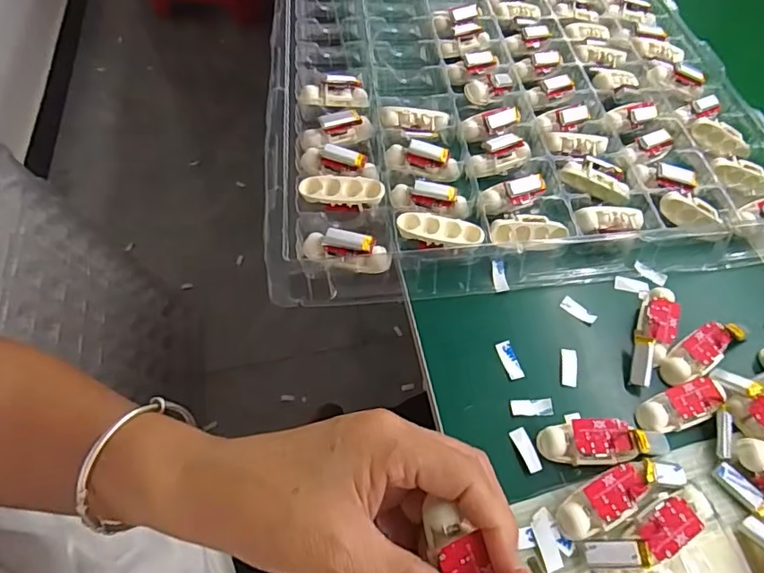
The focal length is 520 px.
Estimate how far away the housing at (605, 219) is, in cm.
41.2
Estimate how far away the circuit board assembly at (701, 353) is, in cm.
36.3
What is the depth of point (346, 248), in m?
0.368
